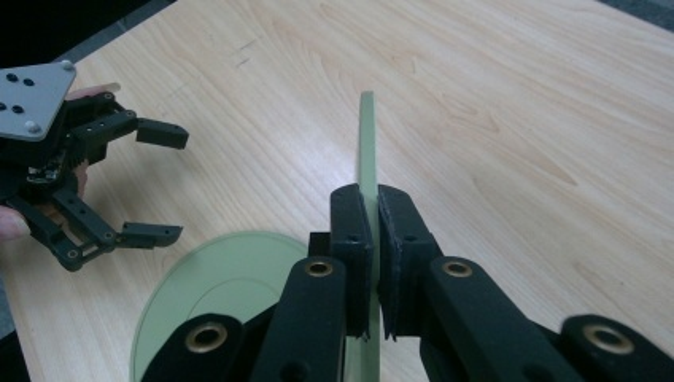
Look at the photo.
[INFO] depth margin the spot at [593, 23] over the spot at [189, 261] (cm): 6.1
[INFO] viewer distance to the spot at [369, 236] (cm): 8.2
[INFO] spatial distance the spot at [388, 164] to the spot at [593, 23] (cm): 25.2
[INFO] the spot at [388, 164] compared to the spot at [428, 339], nearer: spot at [428, 339]
[INFO] the spot at [199, 255] distance from lens (cm): 27.4
[INFO] camera range to the spot at [183, 40] (cm): 41.3
